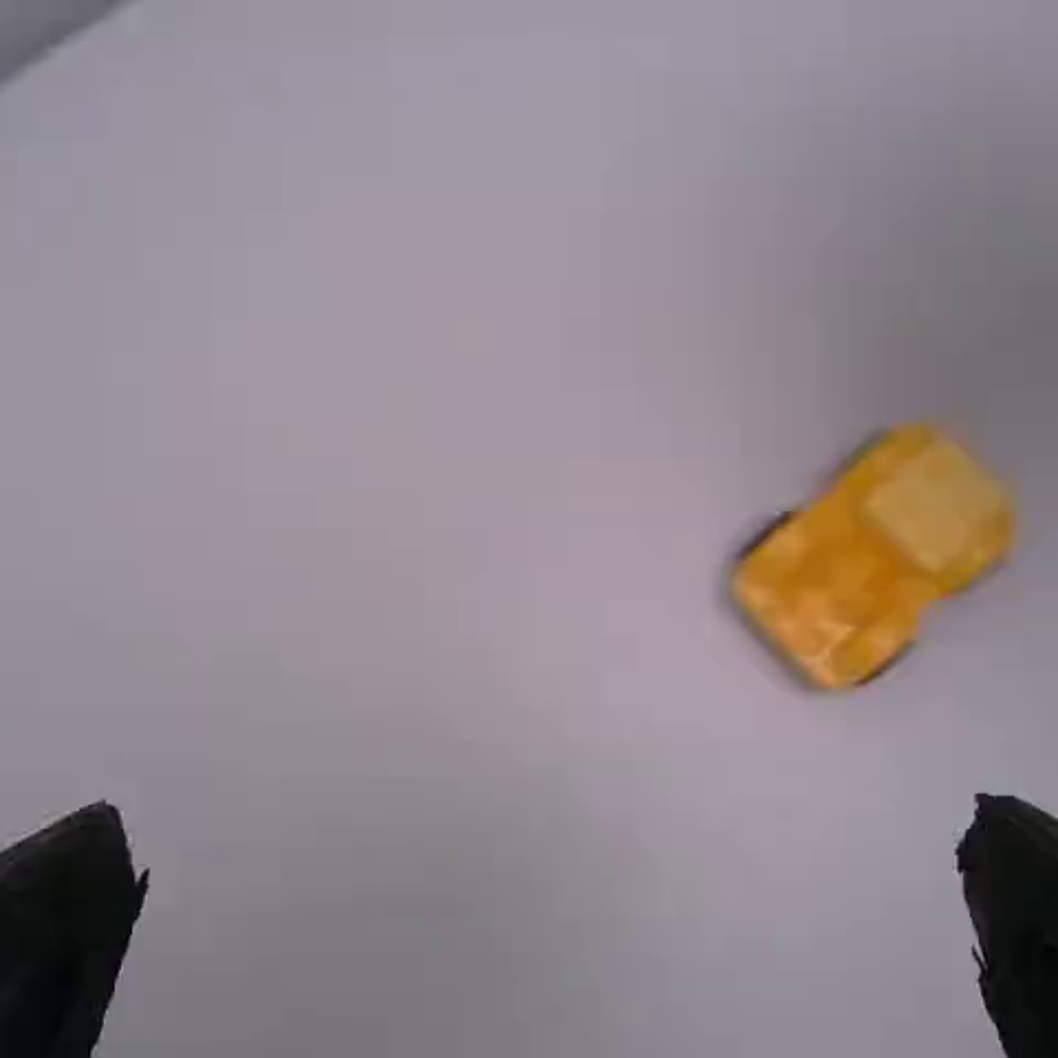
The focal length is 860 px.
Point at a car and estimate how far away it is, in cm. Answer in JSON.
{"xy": [860, 563], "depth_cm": 28.9}
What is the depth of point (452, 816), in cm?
29.2
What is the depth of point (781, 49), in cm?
37.4
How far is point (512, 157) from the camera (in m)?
0.359
